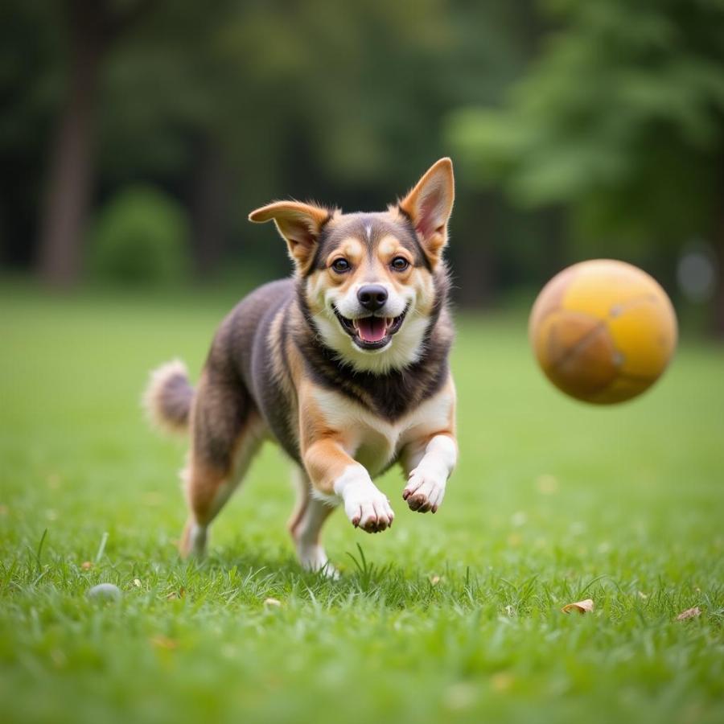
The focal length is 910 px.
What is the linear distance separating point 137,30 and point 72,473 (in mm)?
31050

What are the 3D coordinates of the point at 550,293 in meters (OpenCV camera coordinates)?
(1.22, -0.45, 5.87)

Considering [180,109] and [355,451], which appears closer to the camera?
[355,451]

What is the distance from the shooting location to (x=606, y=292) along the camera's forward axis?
558cm

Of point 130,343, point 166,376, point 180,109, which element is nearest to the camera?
point 166,376

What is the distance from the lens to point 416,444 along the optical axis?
4.86 meters

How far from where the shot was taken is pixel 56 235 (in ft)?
110

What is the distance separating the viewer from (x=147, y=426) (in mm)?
11938

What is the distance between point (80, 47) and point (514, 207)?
2259 centimetres

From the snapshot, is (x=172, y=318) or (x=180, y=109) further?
(x=180, y=109)

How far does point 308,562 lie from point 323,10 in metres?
34.4

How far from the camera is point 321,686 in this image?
287cm

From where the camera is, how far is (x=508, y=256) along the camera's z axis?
49.9m

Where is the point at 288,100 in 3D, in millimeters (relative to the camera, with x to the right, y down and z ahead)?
(-3369, -11985, 41531)

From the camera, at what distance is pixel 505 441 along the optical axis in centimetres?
1211

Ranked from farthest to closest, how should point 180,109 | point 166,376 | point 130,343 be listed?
point 180,109, point 130,343, point 166,376

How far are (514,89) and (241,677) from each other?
114 ft

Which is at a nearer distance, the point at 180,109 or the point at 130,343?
the point at 130,343

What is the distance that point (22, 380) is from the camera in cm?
1470

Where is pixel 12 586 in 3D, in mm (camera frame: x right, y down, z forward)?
(-1572, 1012, 4082)

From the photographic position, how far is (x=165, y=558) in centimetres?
528

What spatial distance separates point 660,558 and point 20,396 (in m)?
10.2

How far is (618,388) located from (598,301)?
0.55 meters
